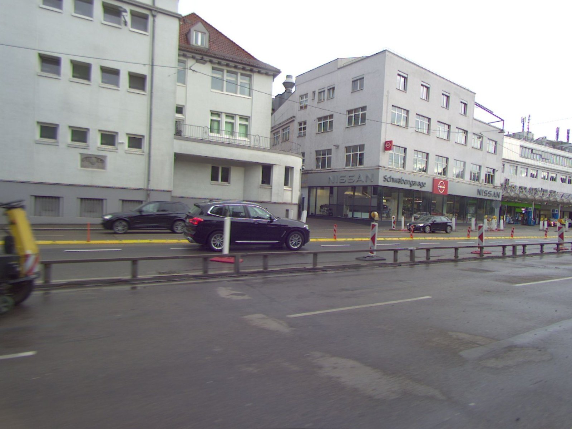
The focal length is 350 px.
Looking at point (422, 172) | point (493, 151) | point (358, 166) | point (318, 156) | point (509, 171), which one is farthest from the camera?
point (509, 171)

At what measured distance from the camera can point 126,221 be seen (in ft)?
59.6

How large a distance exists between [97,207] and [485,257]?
21835 mm

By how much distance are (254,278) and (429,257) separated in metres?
7.48

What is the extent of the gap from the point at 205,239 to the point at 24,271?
6.41 meters

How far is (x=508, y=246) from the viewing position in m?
14.2

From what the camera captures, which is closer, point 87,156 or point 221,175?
point 87,156

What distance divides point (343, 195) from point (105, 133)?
33.4 m

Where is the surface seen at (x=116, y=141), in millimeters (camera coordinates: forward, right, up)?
(22805, -10742, 4461)

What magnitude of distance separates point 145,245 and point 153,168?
13.2m

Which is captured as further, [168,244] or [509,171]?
[509,171]

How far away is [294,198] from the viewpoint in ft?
98.5

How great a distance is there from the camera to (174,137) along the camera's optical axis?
80.1 ft

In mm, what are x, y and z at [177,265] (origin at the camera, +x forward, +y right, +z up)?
(9204, -2781, -1261)

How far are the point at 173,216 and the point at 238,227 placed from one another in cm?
211

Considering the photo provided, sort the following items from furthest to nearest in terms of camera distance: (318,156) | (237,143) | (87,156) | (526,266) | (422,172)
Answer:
1. (318,156)
2. (422,172)
3. (237,143)
4. (87,156)
5. (526,266)

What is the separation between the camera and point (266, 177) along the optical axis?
28701mm

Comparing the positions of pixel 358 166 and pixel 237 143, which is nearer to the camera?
pixel 237 143

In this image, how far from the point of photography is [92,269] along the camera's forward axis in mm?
8419

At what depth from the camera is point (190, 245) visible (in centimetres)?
1158

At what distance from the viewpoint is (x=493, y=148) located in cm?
4963

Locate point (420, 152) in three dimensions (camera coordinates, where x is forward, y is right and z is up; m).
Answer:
(44.47, 17.33, 7.63)

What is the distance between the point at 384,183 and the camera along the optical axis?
35.4 metres
